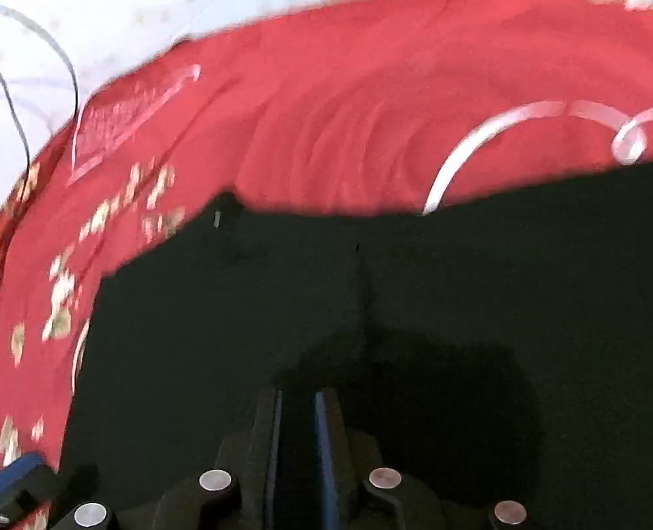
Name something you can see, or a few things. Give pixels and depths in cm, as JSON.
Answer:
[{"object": "red cloth", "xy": [365, 106], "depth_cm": 22.7}]

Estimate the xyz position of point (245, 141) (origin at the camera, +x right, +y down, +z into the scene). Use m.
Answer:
(-0.056, -0.087, 0.272)

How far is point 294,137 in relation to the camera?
0.246 meters

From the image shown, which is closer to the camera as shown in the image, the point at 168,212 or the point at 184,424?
the point at 184,424

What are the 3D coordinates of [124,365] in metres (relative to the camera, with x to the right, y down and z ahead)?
(-0.115, 0.056, 0.206)

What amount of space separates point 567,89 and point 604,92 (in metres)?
0.021

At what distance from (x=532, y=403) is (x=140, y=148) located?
0.404 meters

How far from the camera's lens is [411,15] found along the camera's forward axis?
28.2 centimetres

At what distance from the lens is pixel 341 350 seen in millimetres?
144

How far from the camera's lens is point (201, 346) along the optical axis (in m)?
0.182

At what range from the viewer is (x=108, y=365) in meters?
0.213

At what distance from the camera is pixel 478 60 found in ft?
0.677

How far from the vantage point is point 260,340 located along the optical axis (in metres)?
0.165

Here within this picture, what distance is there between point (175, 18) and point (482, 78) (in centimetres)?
62.8

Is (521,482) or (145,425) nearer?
(521,482)

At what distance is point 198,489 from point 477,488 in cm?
7.9

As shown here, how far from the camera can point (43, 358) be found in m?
0.293

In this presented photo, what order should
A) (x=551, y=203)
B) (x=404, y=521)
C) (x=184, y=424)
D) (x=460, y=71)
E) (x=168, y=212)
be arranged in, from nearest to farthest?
1. (x=404, y=521)
2. (x=551, y=203)
3. (x=184, y=424)
4. (x=460, y=71)
5. (x=168, y=212)
